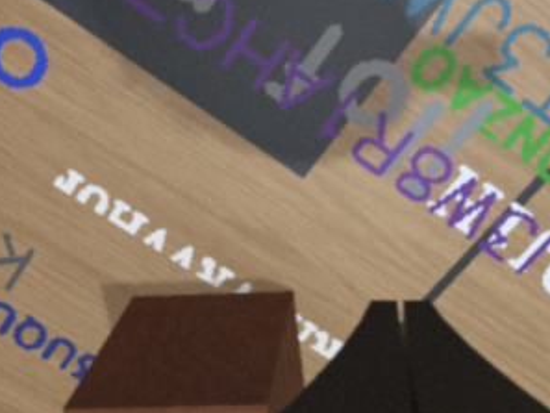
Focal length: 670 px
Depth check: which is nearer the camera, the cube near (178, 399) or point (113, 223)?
the cube near (178, 399)
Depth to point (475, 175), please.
20.7 centimetres
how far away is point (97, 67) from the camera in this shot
21.1 centimetres
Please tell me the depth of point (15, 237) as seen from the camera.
24.4 centimetres
